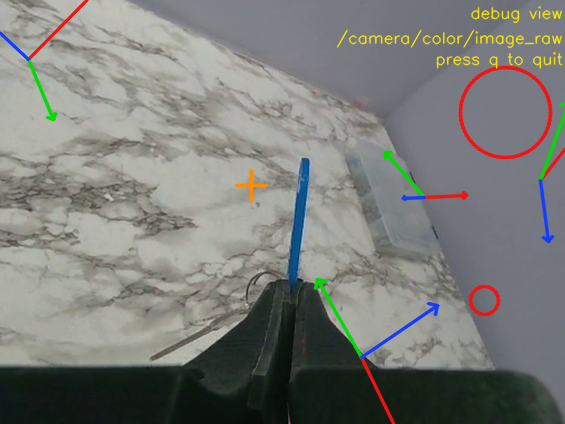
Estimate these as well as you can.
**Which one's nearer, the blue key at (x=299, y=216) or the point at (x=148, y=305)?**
blue key at (x=299, y=216)

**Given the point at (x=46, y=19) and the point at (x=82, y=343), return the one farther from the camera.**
point at (x=46, y=19)

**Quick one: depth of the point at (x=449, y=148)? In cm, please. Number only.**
88.1

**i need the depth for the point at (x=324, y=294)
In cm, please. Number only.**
53.6

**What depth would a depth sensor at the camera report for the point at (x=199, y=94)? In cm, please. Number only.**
58.4

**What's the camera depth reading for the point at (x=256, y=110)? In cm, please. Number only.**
65.5

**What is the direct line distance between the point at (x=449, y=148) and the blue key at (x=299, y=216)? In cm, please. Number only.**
82.6

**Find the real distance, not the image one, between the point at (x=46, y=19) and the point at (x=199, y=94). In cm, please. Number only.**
18.0

